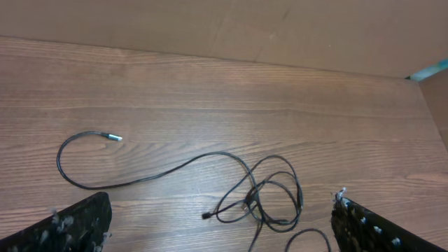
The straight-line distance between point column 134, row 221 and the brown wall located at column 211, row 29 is 0.47 m.
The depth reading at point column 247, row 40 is 0.61 m.
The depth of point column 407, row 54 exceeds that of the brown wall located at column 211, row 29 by 0.20 m.
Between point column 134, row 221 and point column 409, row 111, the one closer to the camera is point column 134, row 221.
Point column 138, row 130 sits 0.53 m from the camera.
